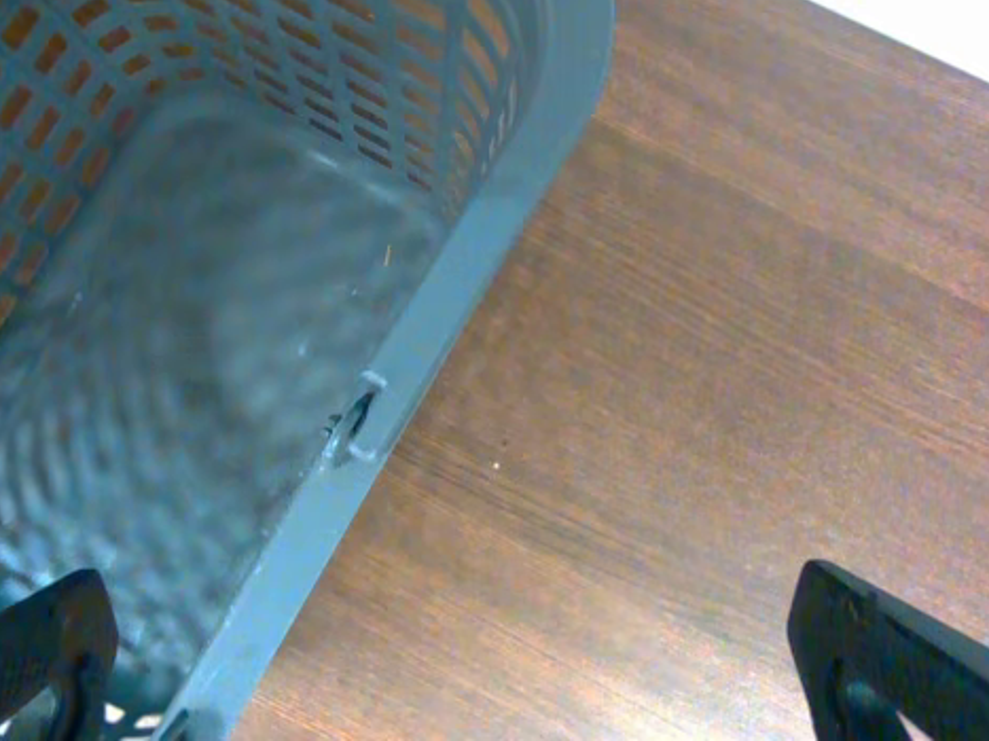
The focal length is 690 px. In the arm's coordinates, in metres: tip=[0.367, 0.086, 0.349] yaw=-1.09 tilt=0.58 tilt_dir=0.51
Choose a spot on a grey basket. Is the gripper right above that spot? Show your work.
Grey basket: at (162, 193)
Going straight down, the gripper lands at: (465, 482)
Error right in the picture ≈ -0.201 m
Error up in the picture ≈ 0.187 m
Picture right, in the arm's axes = (cos(yaw), sin(yaw)) = (cos(-1.09), sin(-1.09)) = (0.462, -0.887)
Picture up, in the arm's axes = (-sin(yaw), cos(yaw)) = (0.887, 0.462)
Move = error right * picture right + error up * picture up = -0.201 * (0.462, -0.887) + 0.187 * (0.887, 0.462) = (0.073, 0.265) m
Goal = tip + move = (0.367, 0.086) + (0.073, 0.265) = (0.440, 0.351) m
Length of the move = sqrt(0.073^2 + 0.265^2) = 0.275 m
Lined up (within 0.02 m)? 0.275 >= 0.02, so no
